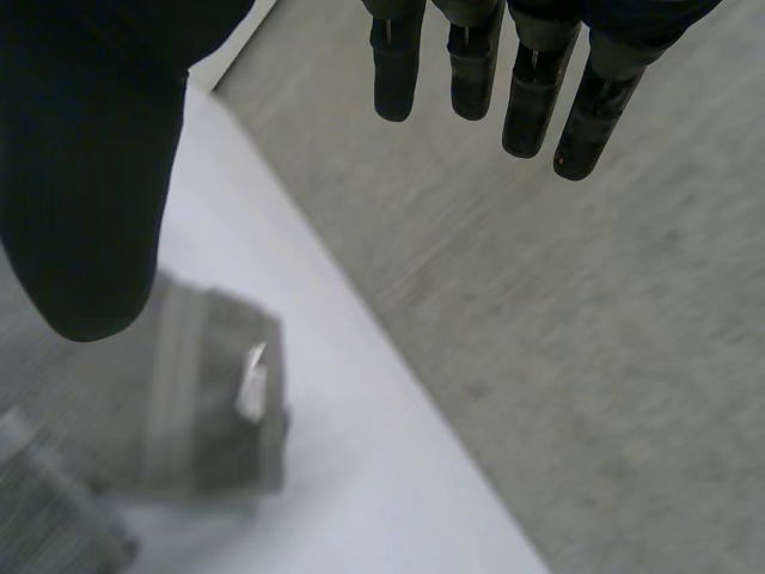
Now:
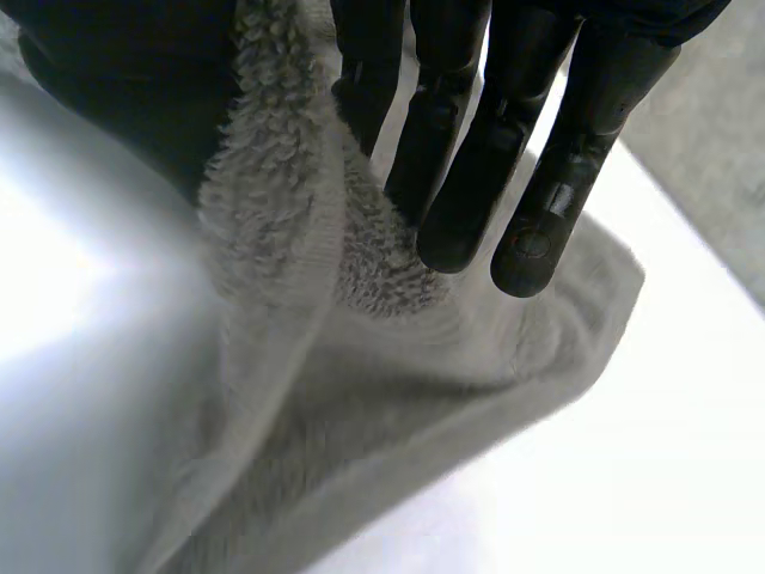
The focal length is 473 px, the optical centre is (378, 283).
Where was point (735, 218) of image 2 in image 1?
[465, 406]
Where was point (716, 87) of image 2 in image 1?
[445, 308]
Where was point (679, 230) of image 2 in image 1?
[423, 416]
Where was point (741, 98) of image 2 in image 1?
[460, 318]
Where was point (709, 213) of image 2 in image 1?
[448, 400]
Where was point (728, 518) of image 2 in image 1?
out of view
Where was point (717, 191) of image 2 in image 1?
[452, 384]
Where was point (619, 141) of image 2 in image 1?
[386, 339]
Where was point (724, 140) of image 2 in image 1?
[453, 346]
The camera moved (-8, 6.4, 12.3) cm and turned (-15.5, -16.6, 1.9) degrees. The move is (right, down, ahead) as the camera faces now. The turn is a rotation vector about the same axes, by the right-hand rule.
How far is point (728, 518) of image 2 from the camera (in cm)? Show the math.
Match in image 1: out of view, so can't triangulate
Estimated depth: about 26.9 cm
